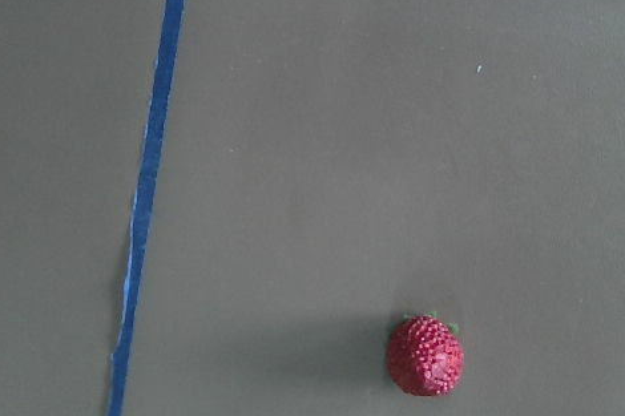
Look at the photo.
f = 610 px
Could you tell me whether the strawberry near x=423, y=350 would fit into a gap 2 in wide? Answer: yes
